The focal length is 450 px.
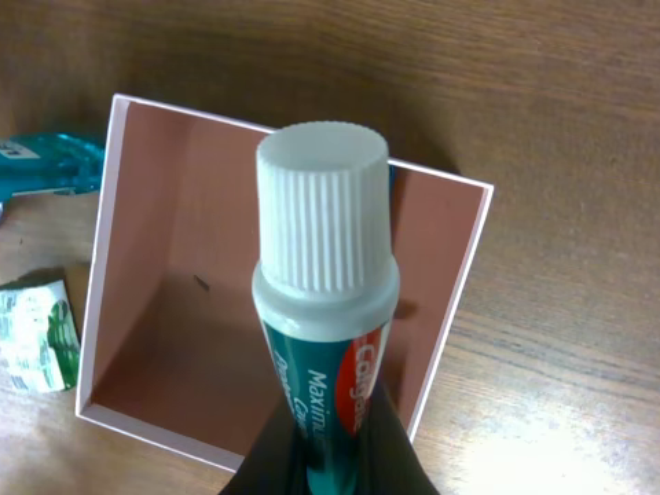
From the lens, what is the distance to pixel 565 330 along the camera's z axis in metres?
0.305

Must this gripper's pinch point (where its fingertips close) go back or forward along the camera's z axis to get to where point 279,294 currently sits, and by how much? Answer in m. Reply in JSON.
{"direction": "back", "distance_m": 0.033}

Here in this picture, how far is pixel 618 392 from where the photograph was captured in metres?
0.309

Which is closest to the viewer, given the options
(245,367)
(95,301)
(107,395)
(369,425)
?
(369,425)

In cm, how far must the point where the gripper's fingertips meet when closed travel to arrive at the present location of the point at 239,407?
24.1

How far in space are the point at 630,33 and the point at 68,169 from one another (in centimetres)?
35.6

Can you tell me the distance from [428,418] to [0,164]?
31.7 centimetres

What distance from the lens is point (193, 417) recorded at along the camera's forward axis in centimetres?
29.2

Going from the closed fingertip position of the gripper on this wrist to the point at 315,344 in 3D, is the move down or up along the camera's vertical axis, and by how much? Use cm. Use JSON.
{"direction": "up", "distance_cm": 2.1}

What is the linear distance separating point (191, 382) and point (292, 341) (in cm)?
29.7

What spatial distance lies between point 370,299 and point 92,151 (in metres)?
0.308

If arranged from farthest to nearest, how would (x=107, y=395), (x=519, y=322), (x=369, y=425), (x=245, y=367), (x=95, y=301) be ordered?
1. (x=245, y=367)
2. (x=519, y=322)
3. (x=107, y=395)
4. (x=95, y=301)
5. (x=369, y=425)

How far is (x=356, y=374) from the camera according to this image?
6.6cm

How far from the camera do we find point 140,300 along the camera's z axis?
30.7 centimetres

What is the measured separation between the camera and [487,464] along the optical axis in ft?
1.089

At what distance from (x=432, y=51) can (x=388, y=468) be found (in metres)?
0.275

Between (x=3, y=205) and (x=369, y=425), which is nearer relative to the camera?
(x=369, y=425)

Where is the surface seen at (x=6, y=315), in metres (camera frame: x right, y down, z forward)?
(-0.246, 0.052, 0.327)

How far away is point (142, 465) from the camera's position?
1.226ft

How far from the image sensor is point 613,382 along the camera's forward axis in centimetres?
30.8

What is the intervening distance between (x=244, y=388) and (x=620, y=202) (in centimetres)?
28.8

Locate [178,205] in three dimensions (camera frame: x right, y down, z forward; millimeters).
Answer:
(-112, -31, 323)

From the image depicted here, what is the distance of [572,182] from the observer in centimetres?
28.7

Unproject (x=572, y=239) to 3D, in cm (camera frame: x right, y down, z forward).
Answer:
(15.7, -0.5, 29.4)

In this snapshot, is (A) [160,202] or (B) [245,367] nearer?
(A) [160,202]

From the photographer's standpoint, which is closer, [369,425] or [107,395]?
[369,425]

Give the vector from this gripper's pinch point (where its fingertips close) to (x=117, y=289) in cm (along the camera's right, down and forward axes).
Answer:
(-12.7, -0.9, 17.4)
